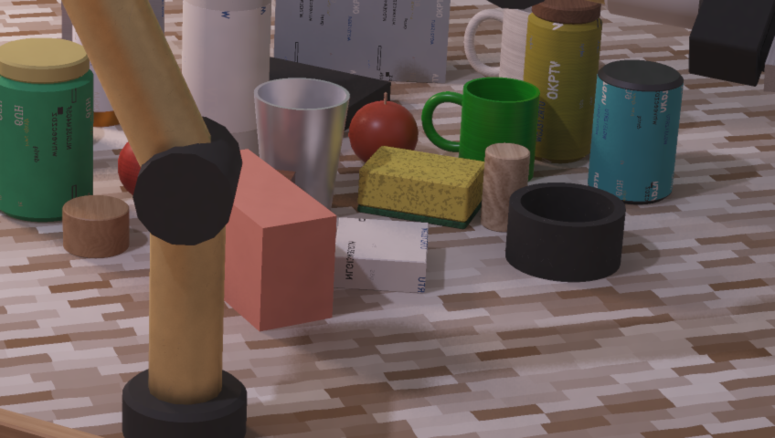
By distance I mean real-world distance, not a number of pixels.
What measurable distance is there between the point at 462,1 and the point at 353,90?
0.394 metres

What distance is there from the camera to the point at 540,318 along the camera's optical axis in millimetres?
1724

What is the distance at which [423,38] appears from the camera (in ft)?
7.220

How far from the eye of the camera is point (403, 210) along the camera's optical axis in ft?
6.190

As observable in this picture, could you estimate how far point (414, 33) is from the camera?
7.212 ft

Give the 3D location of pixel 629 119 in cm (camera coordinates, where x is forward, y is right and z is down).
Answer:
(191.6, 20.6, -8.4)

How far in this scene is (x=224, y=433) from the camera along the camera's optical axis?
4.881 ft

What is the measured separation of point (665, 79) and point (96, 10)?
0.680 m

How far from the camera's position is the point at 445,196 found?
1.871m

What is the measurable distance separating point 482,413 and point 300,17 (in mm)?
719

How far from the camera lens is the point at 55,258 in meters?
1.780

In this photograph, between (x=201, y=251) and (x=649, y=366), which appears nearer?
(x=201, y=251)

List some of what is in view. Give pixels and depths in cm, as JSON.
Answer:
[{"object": "sponge", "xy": [421, 187], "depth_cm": 187.4}, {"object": "box", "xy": [381, 255], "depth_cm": 175.0}]

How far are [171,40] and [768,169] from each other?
63.6 centimetres

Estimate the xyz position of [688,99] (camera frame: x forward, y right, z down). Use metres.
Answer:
(2.212, 0.296, -0.117)

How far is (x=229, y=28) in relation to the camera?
191.0 cm

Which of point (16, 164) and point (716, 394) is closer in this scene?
point (716, 394)
